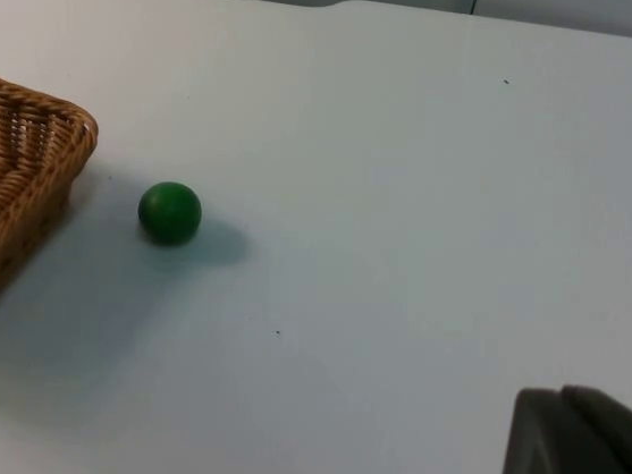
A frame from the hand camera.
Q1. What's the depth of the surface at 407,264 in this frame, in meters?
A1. 0.508 m

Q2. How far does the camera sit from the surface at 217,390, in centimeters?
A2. 42.5 cm

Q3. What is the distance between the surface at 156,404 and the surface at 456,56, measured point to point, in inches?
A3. 18.3 in

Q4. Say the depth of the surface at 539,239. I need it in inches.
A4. 21.1 in

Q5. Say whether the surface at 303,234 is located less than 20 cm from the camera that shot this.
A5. nope

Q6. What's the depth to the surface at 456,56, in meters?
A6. 0.699 m

